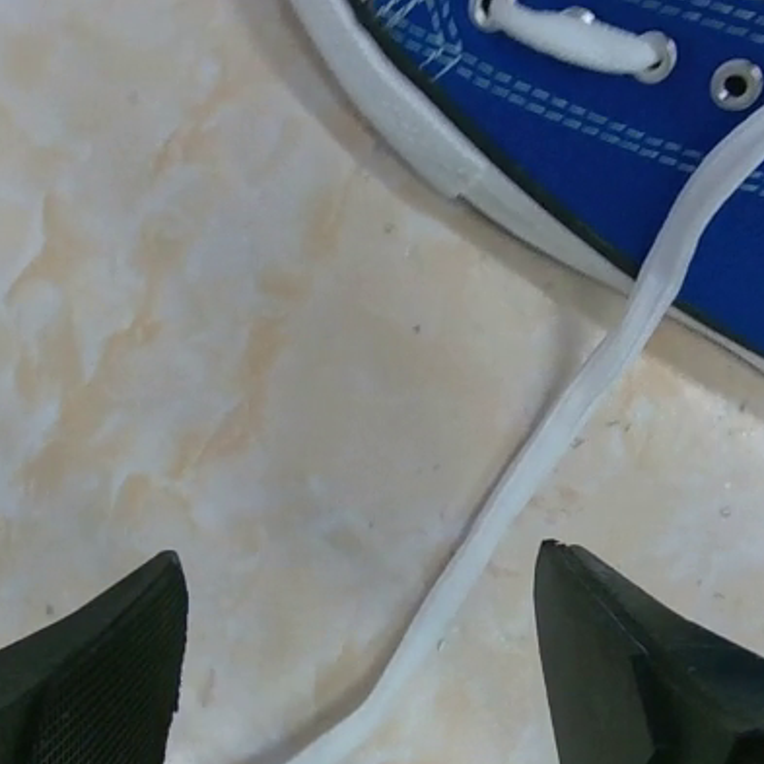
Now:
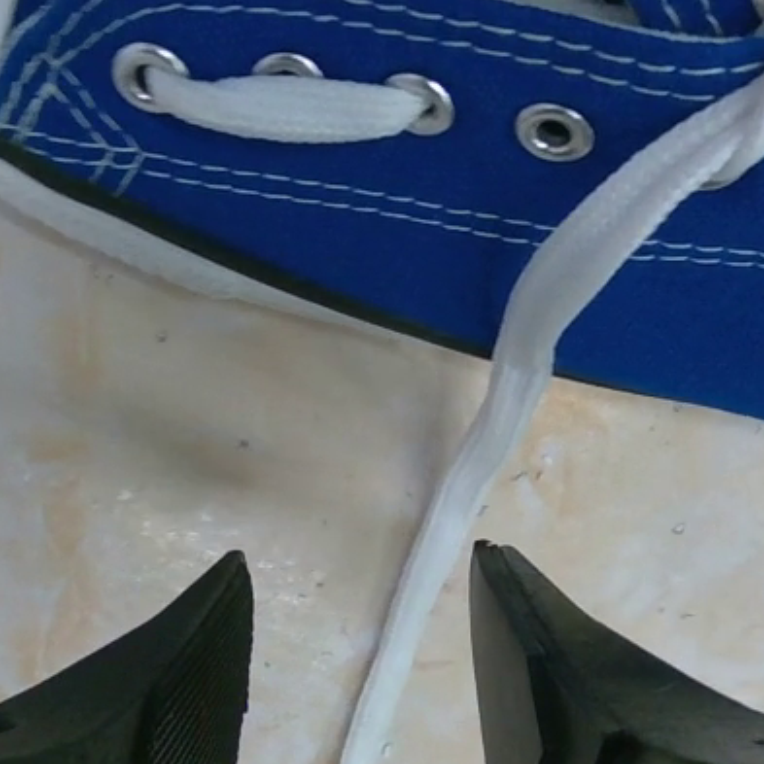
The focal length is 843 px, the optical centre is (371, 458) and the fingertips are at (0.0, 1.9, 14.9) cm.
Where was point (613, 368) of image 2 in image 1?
[722, 300]
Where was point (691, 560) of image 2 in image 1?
[730, 543]
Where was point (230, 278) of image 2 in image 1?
[478, 165]
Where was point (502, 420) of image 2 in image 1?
[625, 338]
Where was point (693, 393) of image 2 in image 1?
out of view
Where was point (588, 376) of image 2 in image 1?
[701, 307]
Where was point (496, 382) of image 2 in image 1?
[634, 297]
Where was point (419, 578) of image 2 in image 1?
[516, 481]
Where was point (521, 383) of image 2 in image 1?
[652, 298]
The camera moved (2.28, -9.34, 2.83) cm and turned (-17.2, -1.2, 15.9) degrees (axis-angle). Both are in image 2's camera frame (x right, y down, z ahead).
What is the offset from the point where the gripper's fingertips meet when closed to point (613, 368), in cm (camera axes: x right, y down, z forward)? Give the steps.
In image 1: (722, 300)
Lens distortion: small
With the camera's turn undone = (722, 300) rotated by (17.2, 1.2, -15.9) degrees = (687, -98)
Parallax in y = -98 - 368 = -466 px
Pixels from centre = -98 - 458 = -556 px
Depth = (focal length * move down - pixels from centre * move ahead) / parallax = (843 * (-9.34) - (-556) * 2.83) / (-466) = (-7873.62 - (-1573.48)) / (-466) = -6300.14 / (-466) = 13.5 cm
Right of the camera = (x - centre x) * depth / focal length = (613 - 371) * 13.5 / 843 = 3.9 cm
Down from the camera = (y - centre y) * depth / focal length = (368 - 458) * 13.5 / 843 = -1.4 cm
Offset = (right, down, depth) - fingertips = (3.9, -1.4, 13.5) - (0.0, 1.9, 14.9) = (3.9, -3.3, -1.4) cm
Between the fingers? no
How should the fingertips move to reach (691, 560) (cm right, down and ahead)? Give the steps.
In image 1: (730, 543)
Lens distortion: small
With the camera's turn undone = (730, 543) rotated by (17.2, 1.2, -15.9) degrees = (737, 180)
Parallax in y = 180 - 560 = -380 px
Pixels from centre = 180 - 458 = -278 px
Depth = (focal length * move down - pixels from centre * move ahead) / parallax = (843 * (-9.34) - (-278) * 2.83) / (-380) = (-7873.62 - (-786.74)) / (-380) = -7086.88 / (-380) = 18.6 cm
Right of the camera = (x - centre x) * depth / focal length = (691 - 371) * 18.6 / 843 = 7.1 cm
Down from the camera = (y - centre y) * depth / focal length = (560 - 458) * 18.6 / 843 = 2.3 cm
Offset = (right, down, depth) - fingertips = (7.1, 2.3, 18.6) - (0.0, 1.9, 14.9) = (7.1, 0.4, 3.7) cm
Between the fingers? no
